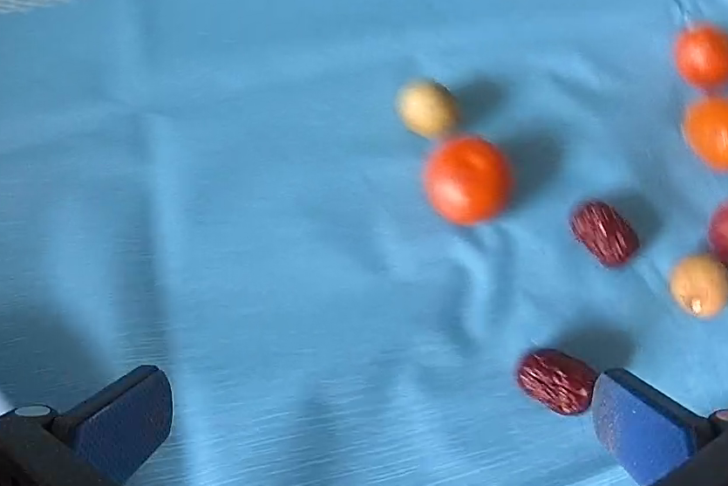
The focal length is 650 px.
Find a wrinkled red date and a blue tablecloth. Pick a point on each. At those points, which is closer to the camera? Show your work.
Wrinkled red date: at (556, 380), depth ≈ 22.2 cm
Blue tablecloth: at (197, 175), depth ≈ 27.6 cm
Depths: 22.2 < 27.6
Closer to the camera: wrinkled red date
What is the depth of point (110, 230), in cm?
26.0
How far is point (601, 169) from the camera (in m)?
0.287
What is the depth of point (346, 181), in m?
0.277
